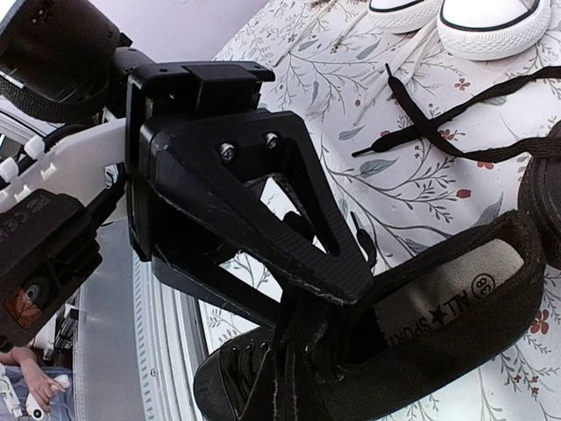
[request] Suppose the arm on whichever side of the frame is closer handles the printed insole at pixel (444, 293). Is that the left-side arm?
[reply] no
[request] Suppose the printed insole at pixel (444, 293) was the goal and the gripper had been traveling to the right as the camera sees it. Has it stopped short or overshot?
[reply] stopped short
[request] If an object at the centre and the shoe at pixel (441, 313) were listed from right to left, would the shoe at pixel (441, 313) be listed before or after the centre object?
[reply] before
